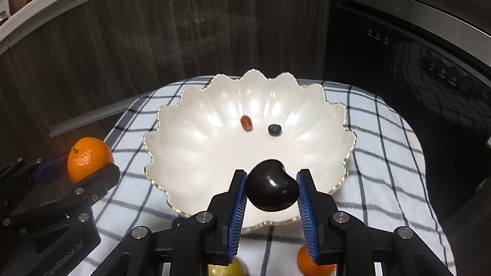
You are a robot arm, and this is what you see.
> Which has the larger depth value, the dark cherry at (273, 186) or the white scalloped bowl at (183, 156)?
white scalloped bowl
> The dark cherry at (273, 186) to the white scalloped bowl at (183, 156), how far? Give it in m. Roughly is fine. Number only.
0.24
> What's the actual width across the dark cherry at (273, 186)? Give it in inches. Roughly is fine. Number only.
1
